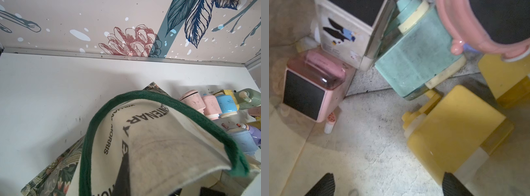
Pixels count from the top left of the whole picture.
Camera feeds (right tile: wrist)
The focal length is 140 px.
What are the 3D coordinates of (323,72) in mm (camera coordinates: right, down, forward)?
(-89, -27, 157)

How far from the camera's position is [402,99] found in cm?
20.2

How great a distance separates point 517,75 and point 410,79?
91 mm

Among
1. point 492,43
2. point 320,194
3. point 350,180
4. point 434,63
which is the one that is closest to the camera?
point 320,194

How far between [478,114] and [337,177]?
0.563 ft

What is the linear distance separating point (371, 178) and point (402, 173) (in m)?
0.043

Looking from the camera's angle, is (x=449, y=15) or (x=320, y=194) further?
(x=449, y=15)

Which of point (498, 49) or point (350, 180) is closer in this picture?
point (498, 49)

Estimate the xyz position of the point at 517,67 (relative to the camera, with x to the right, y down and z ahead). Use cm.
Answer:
(10.0, -2.4, 12.8)

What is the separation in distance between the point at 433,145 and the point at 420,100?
70 mm

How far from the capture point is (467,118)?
13.6 centimetres

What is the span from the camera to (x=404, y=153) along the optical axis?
18.4 cm

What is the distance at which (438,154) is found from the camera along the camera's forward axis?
0.134m

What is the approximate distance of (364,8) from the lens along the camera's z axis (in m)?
0.120

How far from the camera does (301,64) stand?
149 mm

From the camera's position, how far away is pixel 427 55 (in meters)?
0.139

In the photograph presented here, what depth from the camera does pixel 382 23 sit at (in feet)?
0.434
